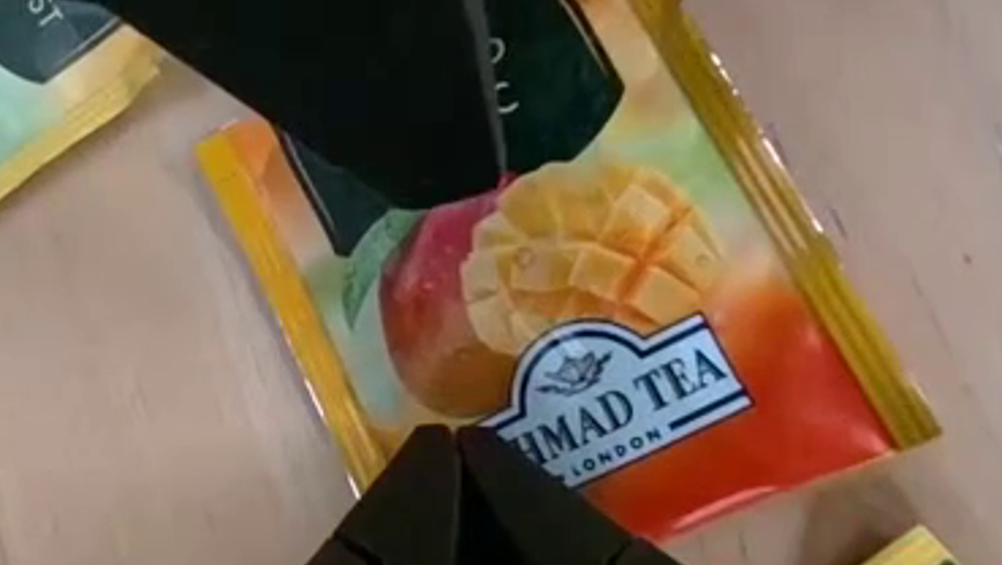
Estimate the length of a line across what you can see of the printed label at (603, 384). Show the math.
Real span ~ 1.7 cm
Edges: (574, 325), (642, 461)
Apparent span = sqrt((642 - 574)**2 + (461 - 325)**2) = 152 px
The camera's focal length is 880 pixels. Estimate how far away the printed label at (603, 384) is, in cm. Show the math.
Depth = focal length * real span / apparent span = 880 * 1.7 / 152 = 9.8 cm
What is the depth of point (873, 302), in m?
0.096
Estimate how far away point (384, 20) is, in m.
0.068
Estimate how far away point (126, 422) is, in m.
0.117
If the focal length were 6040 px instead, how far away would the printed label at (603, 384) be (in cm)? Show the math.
Depth = focal length * real span / apparent span = 6040 * 1.7 / 152 = 67.6 cm
